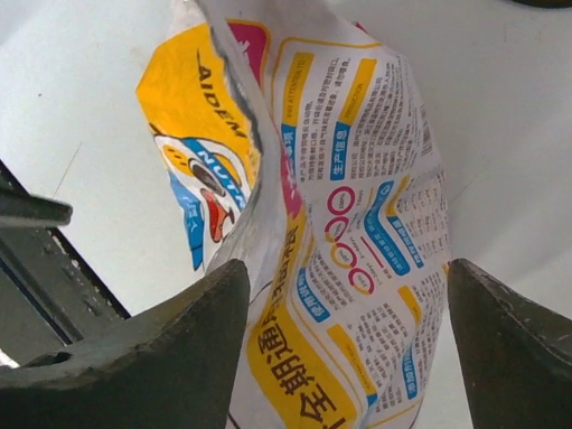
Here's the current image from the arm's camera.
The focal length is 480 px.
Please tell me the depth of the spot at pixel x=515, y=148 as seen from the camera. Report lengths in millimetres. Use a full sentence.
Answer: The range from the camera to the spot at pixel x=515, y=148 is 395 millimetres.
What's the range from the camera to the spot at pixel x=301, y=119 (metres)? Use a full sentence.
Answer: From where the picture was taken, the spot at pixel x=301, y=119 is about 0.237 metres away.
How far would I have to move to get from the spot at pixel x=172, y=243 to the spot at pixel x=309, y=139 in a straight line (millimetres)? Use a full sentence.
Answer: Going straight from the spot at pixel x=172, y=243 to the spot at pixel x=309, y=139 covers 255 millimetres.
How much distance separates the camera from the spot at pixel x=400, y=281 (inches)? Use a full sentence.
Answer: From the lens, the spot at pixel x=400, y=281 is about 11.4 inches away.
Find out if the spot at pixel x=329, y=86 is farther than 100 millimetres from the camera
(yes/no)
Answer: Yes.
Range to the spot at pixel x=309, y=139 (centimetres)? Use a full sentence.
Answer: Seen from the camera, the spot at pixel x=309, y=139 lies at a depth of 24.8 centimetres.
